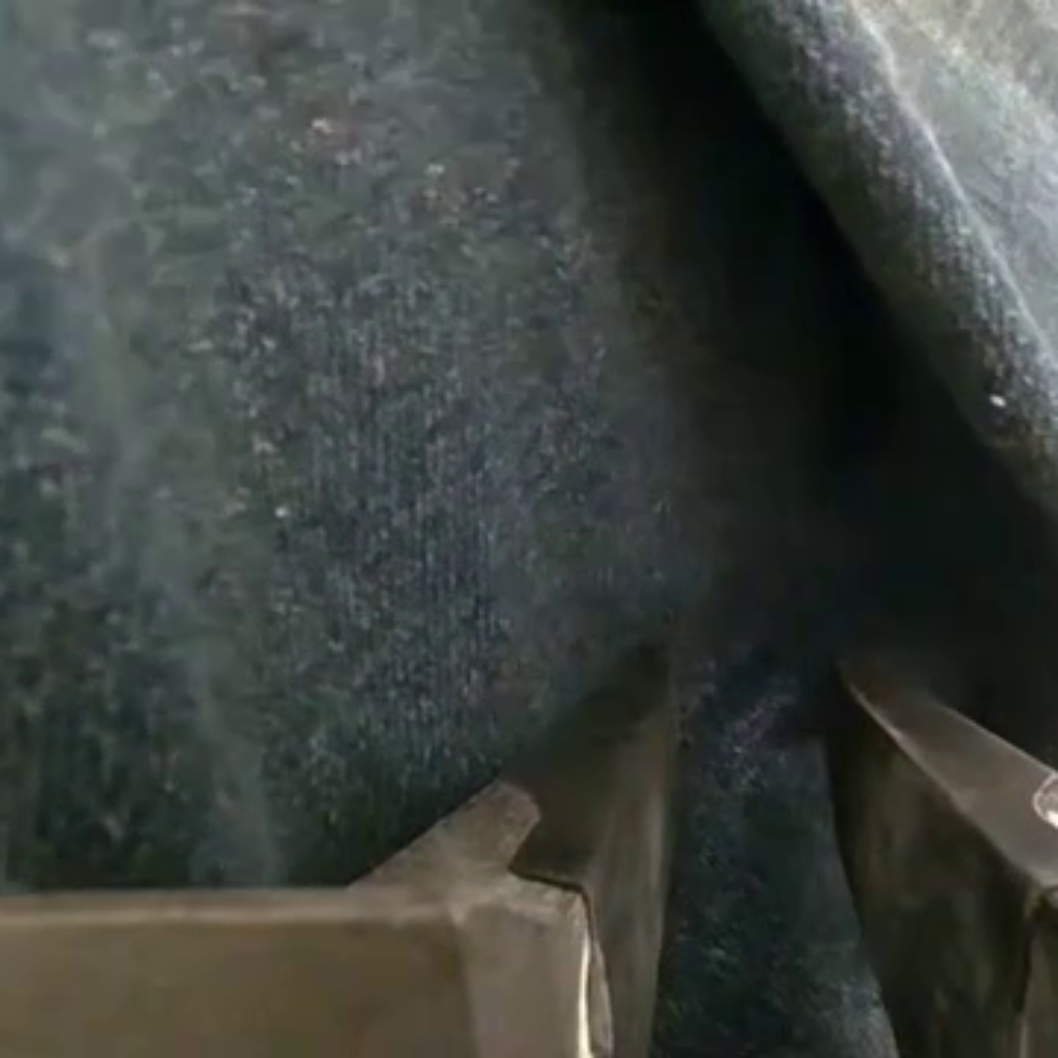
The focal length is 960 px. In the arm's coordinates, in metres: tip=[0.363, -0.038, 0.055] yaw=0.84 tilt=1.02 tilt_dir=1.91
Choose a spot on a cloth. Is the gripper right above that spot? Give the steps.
Cloth: at (348, 354)
Spot straight below the gripper: (743, 705)
Error right in the image ~ -0.052 m
Error up in the image ~ 0.021 m
Image right, in the arm's axes = (cos(yaw), sin(yaw)) = (cos(0.84), sin(0.84)) = (0.667, 0.745)
Image up, in the arm's axes = (-sin(yaw), cos(yaw)) = (-0.745, 0.667)
Move = error right * image right + error up * image up = -0.052 * (0.667, 0.745) + 0.021 * (-0.745, 0.667) = (-0.050, -0.025) m
New position = tip + move = (0.363, -0.038) + (-0.050, -0.025) = (0.313, -0.063) m
Length of the move = sqrt((-0.050)**2 + (-0.025)**2) = 0.056 m
Lined up (within 0.02 m)? 0.056 >= 0.02, so no
